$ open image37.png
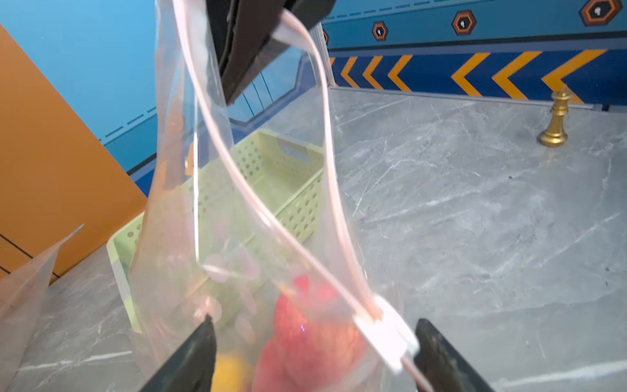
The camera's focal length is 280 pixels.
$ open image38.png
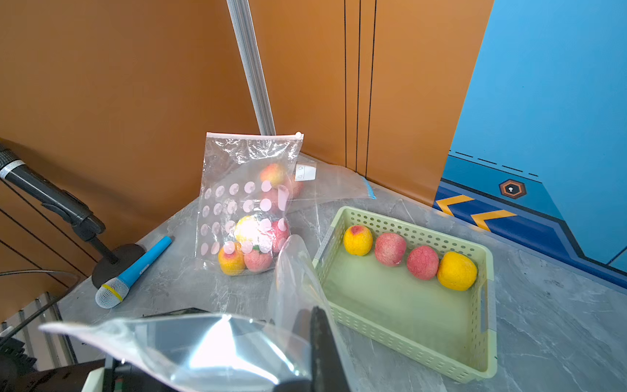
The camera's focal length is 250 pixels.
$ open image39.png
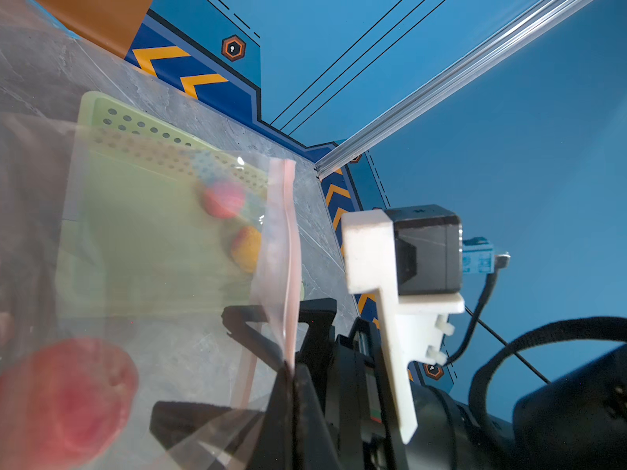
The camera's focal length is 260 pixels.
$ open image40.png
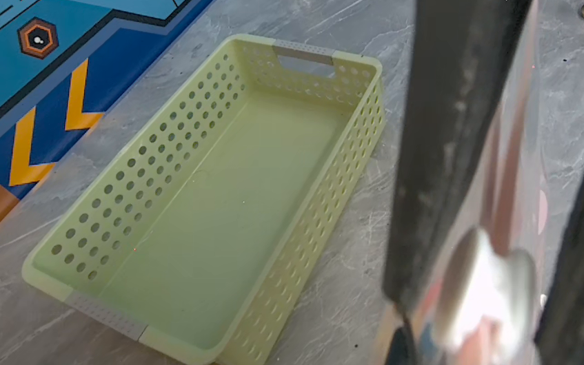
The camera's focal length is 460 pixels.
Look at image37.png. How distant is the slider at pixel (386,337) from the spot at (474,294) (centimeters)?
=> I'd say 25.4 centimeters.
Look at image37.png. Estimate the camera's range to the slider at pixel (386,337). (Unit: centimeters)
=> Looks like 8.5 centimeters.
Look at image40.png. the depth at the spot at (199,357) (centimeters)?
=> Somewhere near 37.3 centimeters.
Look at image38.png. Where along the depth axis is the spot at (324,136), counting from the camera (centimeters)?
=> The camera is 78.1 centimeters from the spot at (324,136).
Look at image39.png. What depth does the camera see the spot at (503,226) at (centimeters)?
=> Roughly 62.1 centimeters from the viewpoint.
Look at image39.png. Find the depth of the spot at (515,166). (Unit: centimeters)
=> Somewhere near 61.5 centimeters.
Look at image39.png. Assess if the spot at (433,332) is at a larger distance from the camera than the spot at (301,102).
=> nope
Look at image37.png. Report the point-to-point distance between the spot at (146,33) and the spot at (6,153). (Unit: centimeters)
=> It comes to 30.3 centimeters.
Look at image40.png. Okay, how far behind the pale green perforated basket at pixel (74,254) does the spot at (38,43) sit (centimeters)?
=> My estimate is 14.4 centimeters.
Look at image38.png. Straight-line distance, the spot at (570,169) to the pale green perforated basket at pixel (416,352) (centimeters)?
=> Roughly 40.5 centimeters in a straight line.
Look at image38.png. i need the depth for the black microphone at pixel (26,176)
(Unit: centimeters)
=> Maybe 43.4 centimeters.
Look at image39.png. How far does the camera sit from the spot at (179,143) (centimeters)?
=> Estimated at 36.2 centimeters.
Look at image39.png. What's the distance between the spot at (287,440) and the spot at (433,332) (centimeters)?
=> Roughly 9.8 centimeters in a straight line.
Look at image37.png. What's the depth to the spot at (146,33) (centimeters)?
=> 53.5 centimeters from the camera.
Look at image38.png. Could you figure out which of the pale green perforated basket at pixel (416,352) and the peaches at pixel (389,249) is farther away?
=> The peaches lies farther out.
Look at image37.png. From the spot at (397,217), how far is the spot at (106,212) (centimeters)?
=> Roughly 57.8 centimeters in a straight line.
